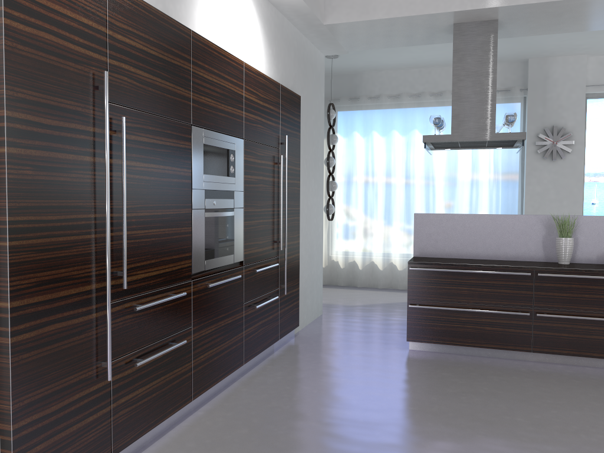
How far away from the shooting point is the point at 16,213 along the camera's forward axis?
6.82 feet

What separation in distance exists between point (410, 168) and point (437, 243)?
3.19 m

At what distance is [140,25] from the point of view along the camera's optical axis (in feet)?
9.22

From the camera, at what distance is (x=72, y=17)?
7.69 feet

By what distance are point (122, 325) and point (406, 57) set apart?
243 inches

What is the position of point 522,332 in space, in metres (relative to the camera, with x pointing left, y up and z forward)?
(-1.96, -0.95, 4.65)

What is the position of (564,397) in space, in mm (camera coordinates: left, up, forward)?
(-1915, -1248, 3821)

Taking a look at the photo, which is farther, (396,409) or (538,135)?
(538,135)

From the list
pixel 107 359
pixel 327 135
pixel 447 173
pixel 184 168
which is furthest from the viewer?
pixel 447 173

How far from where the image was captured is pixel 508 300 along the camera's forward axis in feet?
15.3

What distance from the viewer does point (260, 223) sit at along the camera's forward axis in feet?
14.6

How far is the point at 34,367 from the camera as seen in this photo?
218cm

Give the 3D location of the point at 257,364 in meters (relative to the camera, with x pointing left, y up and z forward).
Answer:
(0.39, -1.20, 4.52)

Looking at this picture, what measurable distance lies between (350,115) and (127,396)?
21.6 ft

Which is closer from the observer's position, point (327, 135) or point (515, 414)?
point (515, 414)

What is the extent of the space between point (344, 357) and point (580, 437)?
205cm

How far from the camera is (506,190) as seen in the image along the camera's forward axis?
781cm

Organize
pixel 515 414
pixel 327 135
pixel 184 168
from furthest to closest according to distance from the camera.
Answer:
1. pixel 327 135
2. pixel 515 414
3. pixel 184 168

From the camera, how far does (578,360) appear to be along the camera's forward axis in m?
4.57

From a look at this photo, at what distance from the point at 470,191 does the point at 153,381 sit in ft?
20.3

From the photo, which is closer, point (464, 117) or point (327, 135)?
point (464, 117)

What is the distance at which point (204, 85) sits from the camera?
350 cm

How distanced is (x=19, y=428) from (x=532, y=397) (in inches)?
131
